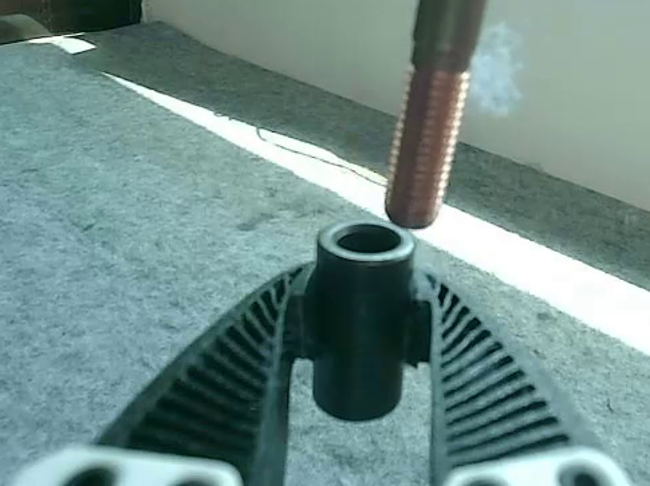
- Give me the width of the black sleeve, please.
(A) 3.5 cm (B) 9.9 cm (C) 2.1 cm (D) 5.9 cm
- C
- What depth does the camera see the black sleeve at?
(A) 11.3 cm (B) 5.2 cm (C) 24.6 cm
- A
- Before I go further, how long is the black sleeve?
(A) 7.3 cm (B) 13.5 cm (C) 3.9 cm
- C
